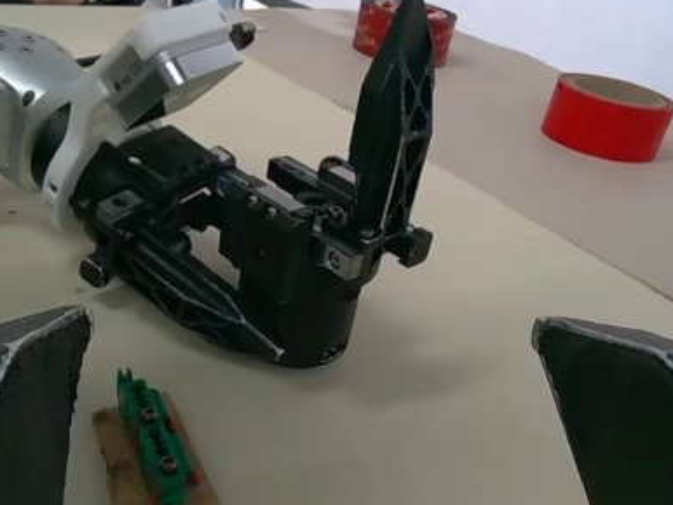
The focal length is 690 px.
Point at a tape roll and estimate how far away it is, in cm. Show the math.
Position in the image: (609, 119)
Opposite edges: (551, 99), (663, 136)
Size in the image = √((663 − 551)² + (136 − 99)²) = 118 px
Physical size ≈ 9.4 cm
Depth = focal length × physical size ÷ size in the image = 690 × 9.4 ÷ 118 = 55.0 cm
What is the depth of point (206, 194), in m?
0.284
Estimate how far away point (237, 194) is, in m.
0.265
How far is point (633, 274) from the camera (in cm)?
38.0
